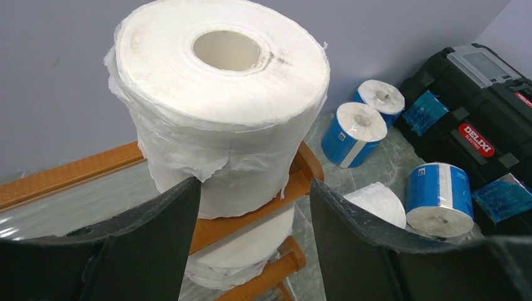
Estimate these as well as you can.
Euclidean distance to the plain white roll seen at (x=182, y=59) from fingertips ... 2.9 inches
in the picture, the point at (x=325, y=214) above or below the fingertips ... below
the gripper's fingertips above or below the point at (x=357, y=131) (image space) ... below
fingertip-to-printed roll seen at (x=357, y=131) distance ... 17.3 inches
